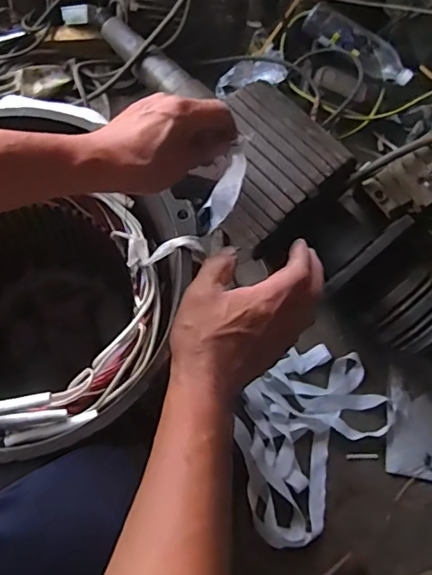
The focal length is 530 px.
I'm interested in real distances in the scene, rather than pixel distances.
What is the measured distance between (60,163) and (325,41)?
3.033 ft

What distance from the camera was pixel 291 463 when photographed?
89.0cm

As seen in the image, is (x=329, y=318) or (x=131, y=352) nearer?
(x=131, y=352)

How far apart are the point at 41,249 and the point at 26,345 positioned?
0.164m

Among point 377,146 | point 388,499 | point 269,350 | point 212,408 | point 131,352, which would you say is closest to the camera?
point 212,408

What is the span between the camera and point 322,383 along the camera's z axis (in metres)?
0.962

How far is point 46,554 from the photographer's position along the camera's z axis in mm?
362

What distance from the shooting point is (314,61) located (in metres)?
1.094

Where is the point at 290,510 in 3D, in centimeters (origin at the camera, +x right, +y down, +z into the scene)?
(11.0, 34.5, 87.9)

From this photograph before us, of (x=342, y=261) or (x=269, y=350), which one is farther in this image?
(x=342, y=261)

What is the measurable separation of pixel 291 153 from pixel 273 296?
473mm

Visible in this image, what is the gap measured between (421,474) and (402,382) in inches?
5.82

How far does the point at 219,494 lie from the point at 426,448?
27.74 inches

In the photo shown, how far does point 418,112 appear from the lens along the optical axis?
1.170m

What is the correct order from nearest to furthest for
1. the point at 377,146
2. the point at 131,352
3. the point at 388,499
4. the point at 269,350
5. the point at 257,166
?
the point at 269,350 < the point at 131,352 < the point at 257,166 < the point at 388,499 < the point at 377,146

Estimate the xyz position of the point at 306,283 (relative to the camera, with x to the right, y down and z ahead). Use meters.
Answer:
(0.071, -0.005, 0.441)

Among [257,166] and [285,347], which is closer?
[285,347]

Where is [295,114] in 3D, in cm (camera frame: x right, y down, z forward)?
(12.7, -28.6, 86.7)

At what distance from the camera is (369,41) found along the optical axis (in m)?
1.065

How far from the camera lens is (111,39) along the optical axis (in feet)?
3.247

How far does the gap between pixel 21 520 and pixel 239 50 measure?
0.993 meters

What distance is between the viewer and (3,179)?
0.338m

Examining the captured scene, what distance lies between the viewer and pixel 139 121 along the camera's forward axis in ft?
1.267
